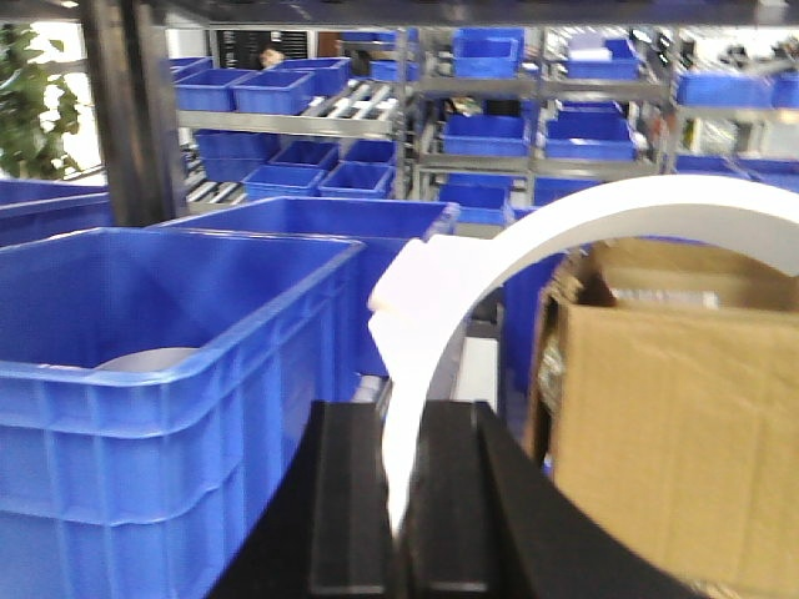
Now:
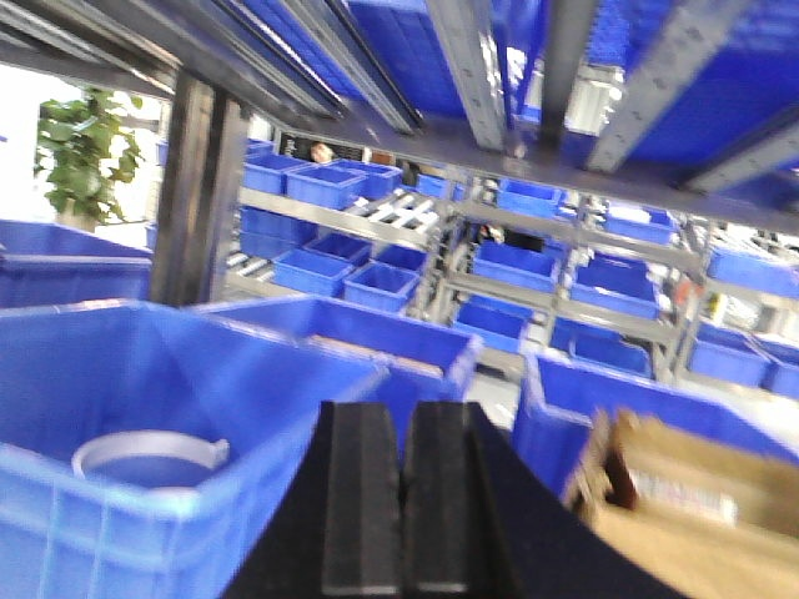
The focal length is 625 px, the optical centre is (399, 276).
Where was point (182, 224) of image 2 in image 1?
[127, 148]
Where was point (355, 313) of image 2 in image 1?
[327, 205]
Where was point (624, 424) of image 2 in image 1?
[601, 245]
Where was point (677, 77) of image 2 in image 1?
out of view
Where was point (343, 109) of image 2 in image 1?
out of view
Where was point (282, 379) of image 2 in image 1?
[262, 273]
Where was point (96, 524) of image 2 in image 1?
[86, 406]
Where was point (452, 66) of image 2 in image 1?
out of view
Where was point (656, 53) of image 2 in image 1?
out of view
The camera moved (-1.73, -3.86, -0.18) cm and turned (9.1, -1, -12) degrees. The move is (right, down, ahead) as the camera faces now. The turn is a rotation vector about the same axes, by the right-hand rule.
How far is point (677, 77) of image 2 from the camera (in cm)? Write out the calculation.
In image 1: out of view, so can't triangulate
Estimated depth ≈ 52.6 cm
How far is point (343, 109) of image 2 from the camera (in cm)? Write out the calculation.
In image 1: out of view, so can't triangulate
Estimated depth ≈ 101.9 cm
